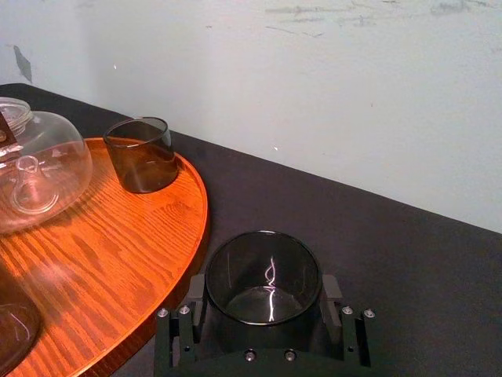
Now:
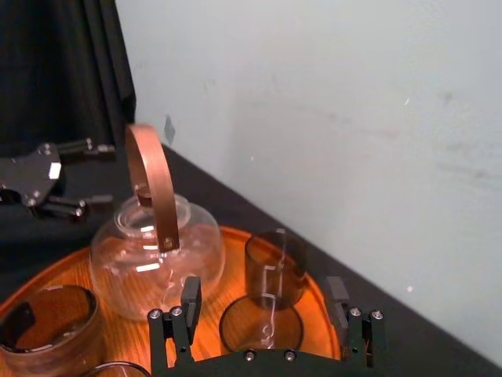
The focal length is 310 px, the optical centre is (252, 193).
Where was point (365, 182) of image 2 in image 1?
[217, 55]
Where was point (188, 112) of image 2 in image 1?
[34, 33]
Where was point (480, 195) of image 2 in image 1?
[305, 34]
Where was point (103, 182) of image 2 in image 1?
out of view
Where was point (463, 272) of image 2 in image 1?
[309, 115]
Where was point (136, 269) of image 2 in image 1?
out of view
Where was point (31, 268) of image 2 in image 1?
out of view
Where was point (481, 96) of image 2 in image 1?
out of view
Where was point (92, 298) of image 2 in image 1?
out of view
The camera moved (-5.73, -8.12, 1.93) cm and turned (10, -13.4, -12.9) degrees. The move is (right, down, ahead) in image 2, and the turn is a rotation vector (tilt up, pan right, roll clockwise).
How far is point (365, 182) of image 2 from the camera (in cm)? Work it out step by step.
Same point in image 1: (217, 55)
Lens distortion: small
Without the rotation = (217, 55) rotated by (-10, 13.4, 12.9) degrees = (314, 118)
Disparity in y = 118 - 182 = -64 px
Pixels from centre = 118 - 193 = -75 px
Depth = (focal length * move down - pixels from centre * move ahead) / disparity = (310 * (-8.12) - (-75) * 1.93) / (-64) = (-2517.2 - (-144.75)) / (-64) = -2372.45 / (-64) = 37.1 cm
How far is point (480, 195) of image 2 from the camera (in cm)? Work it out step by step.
Same point in image 1: (305, 34)
Lens distortion: small
Without the rotation = (305, 34) rotated by (-10, 13.4, 12.9) degrees = (407, 111)
Disparity in y = 111 - 195 = -84 px
Pixels from centre = 111 - 193 = -82 px
Depth = (focal length * move down - pixels from centre * move ahead) / disparity = (310 * (-8.12) - (-82) * 1.93) / (-84) = (-2517.2 - (-158.26)) / (-84) = -2358.94 / (-84) = 28.1 cm
